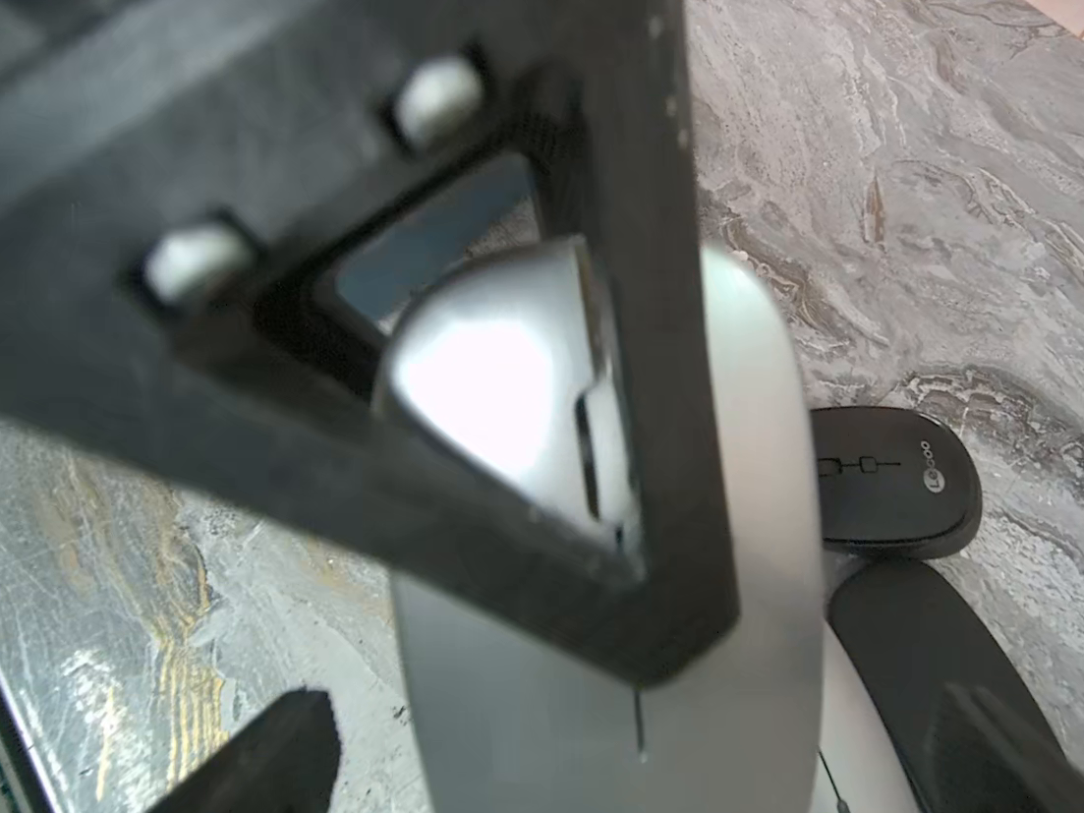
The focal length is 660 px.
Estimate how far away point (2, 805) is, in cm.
20.6
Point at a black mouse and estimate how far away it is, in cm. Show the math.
Position in the image: (896, 468)
Edges: (896, 408), (896, 555)
Apparent span = 555 - 408 = 147 px
Physical span ≈ 5.8 cm
Depth = focal length · physical span / apparent span = 660 · 5.8 / 147 = 26.0 cm
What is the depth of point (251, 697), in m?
0.23
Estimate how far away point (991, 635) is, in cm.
25.3
